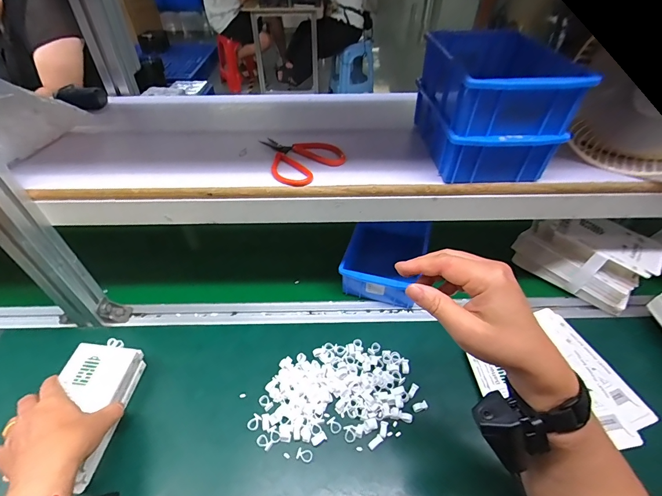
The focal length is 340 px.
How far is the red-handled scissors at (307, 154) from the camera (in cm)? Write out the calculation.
Edges: (260, 142), (340, 149)
Physical size across the view ≈ 10.9 cm
Size in pixels = √((340 − 260)² + (149 − 142)²) = 80 px
Distance = focal length × physical size ÷ size in pixels = 340 × 10.9 ÷ 80 = 46.3 cm
